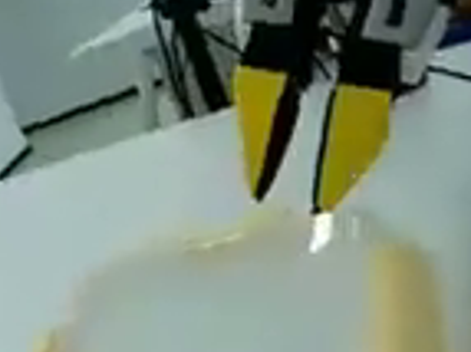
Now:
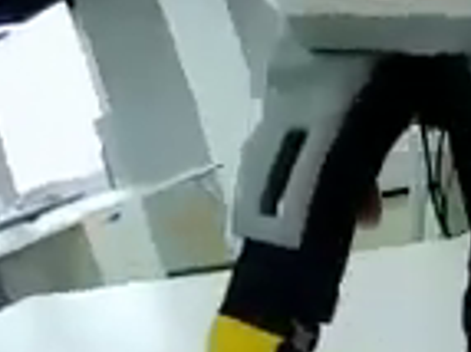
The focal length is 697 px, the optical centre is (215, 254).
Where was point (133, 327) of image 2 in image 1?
out of view
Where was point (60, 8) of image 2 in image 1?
out of view
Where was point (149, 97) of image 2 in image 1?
out of view
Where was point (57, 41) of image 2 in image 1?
out of view
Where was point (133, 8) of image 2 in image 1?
out of view
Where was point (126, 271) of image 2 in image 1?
out of view
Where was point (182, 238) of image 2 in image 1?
out of view
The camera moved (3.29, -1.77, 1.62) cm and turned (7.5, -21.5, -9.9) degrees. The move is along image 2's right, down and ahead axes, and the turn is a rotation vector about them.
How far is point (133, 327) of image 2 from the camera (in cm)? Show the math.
Same point in image 1: out of view, so can't triangulate
Depth ≈ 85.7 cm
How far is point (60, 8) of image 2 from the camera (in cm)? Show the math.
Same point in image 1: out of view, so can't triangulate
Depth ≈ 530.0 cm
